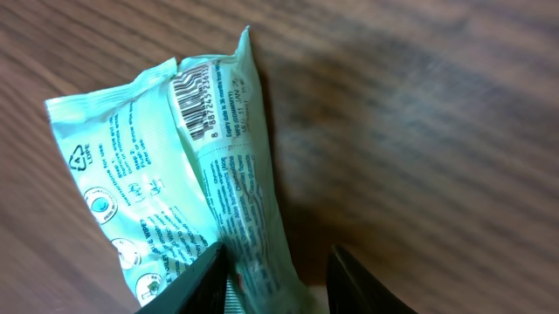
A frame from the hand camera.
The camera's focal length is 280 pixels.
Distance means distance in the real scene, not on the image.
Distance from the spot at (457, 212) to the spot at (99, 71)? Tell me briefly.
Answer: Just about 14.9 centimeters.
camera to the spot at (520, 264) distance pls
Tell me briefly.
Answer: The camera is 9.6 centimeters from the spot at (520, 264).
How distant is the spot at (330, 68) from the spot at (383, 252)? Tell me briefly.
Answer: About 7.0 centimeters, straight-line.
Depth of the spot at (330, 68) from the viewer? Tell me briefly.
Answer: Depth: 10.1 centimeters.
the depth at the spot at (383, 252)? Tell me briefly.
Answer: About 10.4 centimeters.
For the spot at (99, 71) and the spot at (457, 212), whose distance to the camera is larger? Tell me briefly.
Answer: The spot at (99, 71) sits farther back.
